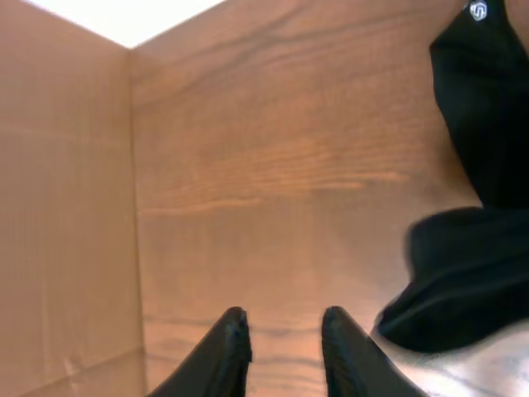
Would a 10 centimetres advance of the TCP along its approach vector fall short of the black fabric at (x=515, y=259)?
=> Yes
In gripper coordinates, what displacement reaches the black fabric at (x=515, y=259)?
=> Right by 23.8 centimetres, down by 14.6 centimetres and forward by 23.3 centimetres
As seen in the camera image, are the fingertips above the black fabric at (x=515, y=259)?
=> No
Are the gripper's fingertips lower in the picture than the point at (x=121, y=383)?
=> No
